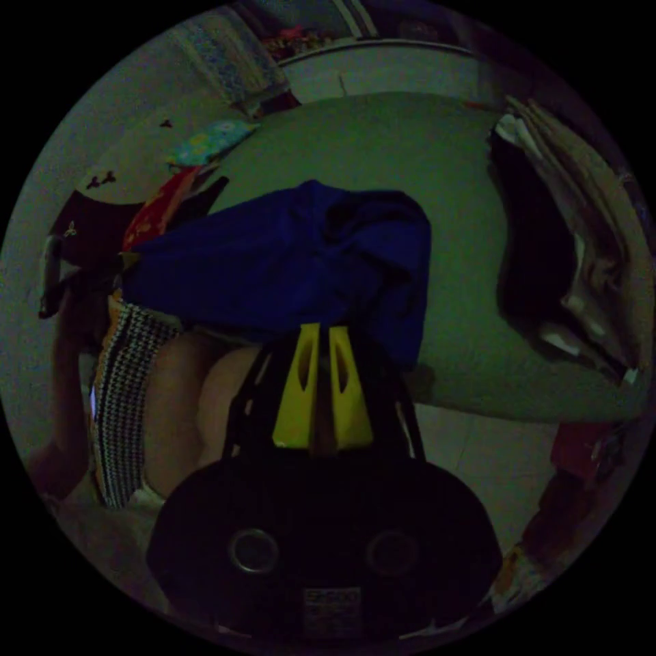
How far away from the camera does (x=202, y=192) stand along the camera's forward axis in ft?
1.953

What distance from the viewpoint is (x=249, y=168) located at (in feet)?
1.797

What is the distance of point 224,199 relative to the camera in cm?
51.4
